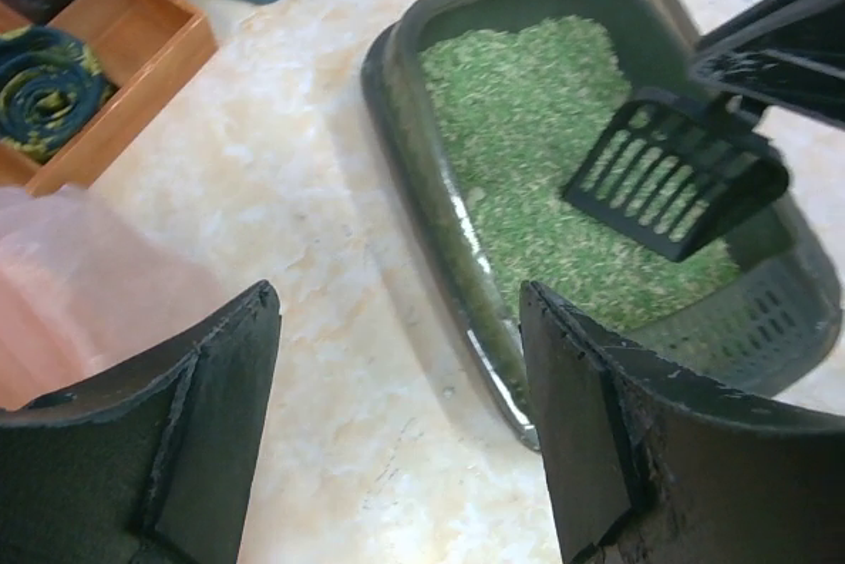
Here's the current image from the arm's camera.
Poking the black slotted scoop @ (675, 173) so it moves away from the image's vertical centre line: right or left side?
left
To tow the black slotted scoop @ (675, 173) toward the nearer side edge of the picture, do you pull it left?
no
